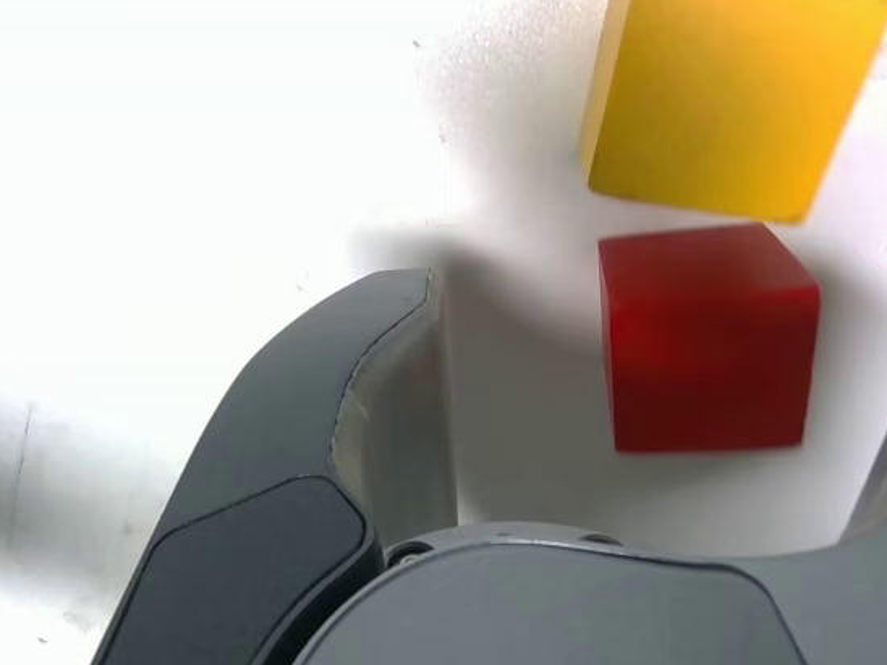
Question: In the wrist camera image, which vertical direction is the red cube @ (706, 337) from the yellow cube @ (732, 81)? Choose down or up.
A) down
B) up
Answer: A

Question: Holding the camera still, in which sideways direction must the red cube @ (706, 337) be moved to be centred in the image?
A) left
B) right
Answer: A

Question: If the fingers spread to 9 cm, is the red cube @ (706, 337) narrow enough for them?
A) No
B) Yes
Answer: B

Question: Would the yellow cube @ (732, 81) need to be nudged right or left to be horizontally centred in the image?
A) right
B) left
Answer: B

